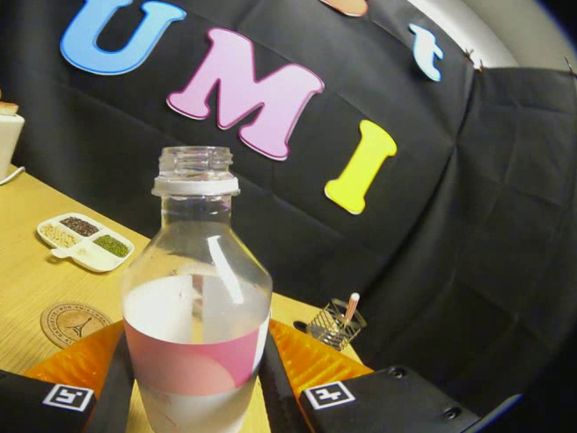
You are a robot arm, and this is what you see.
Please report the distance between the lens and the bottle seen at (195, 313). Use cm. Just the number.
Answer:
8.9
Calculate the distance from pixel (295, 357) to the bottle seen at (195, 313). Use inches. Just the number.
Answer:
2.0
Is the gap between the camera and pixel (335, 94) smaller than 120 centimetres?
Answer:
Yes.
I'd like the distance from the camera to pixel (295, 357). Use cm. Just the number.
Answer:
10.8
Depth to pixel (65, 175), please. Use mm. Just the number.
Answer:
555
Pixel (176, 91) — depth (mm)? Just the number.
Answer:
598
